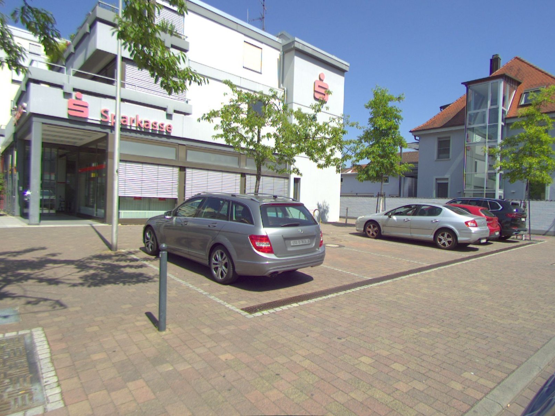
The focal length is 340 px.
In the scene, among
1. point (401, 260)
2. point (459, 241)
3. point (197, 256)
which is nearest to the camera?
point (197, 256)

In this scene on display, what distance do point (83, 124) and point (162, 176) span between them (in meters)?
3.19

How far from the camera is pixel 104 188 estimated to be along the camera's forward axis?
12.9 m

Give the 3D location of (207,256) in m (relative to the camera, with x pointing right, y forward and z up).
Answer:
(-1.20, 6.00, -0.80)

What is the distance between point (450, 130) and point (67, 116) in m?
24.8

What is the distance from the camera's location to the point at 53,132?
42.6ft

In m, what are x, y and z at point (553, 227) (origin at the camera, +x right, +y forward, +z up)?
(15.38, 18.76, -1.07)

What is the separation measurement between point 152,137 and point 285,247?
10.4m

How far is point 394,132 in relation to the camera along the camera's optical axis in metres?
16.1

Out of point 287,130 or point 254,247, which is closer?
point 254,247

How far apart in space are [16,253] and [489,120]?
25660 mm

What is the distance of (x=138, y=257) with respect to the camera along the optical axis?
7297mm

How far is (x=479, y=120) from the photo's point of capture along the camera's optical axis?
24.8m

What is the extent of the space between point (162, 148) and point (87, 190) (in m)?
12.4

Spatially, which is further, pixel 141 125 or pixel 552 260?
pixel 141 125

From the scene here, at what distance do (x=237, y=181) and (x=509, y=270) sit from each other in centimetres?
1149

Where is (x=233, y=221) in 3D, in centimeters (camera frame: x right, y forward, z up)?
(-72, 563, -21)

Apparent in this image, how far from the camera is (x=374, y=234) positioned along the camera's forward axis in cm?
1367

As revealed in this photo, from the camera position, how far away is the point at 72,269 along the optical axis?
20.1 feet

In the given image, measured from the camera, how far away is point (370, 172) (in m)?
15.5

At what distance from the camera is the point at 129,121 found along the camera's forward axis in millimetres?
13057

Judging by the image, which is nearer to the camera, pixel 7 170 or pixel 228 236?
pixel 228 236

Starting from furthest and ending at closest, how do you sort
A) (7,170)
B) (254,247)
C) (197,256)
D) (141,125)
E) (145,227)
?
(7,170)
(141,125)
(145,227)
(197,256)
(254,247)
